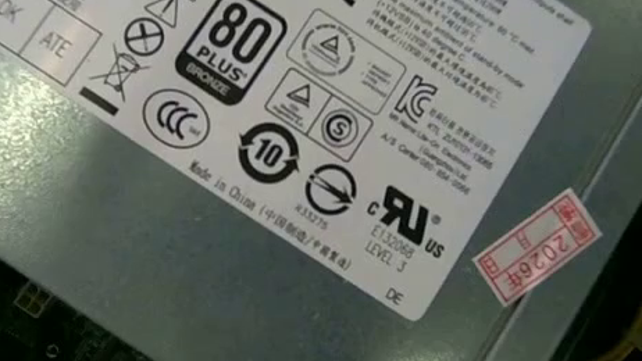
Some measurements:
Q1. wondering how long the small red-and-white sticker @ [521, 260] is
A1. 15 millimetres

